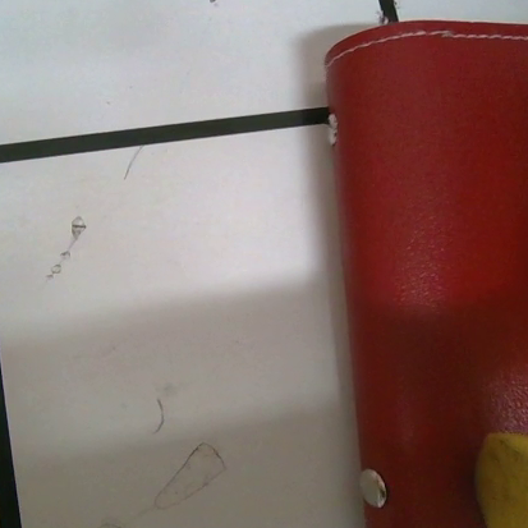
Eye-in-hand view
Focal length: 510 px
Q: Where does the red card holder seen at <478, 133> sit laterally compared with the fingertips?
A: Right: 4.8 cm.
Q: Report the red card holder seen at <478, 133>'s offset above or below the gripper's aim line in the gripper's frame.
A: Up: 5.4 cm.
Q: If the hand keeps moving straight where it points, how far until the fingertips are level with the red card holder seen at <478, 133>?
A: Approx. 2.9 cm.
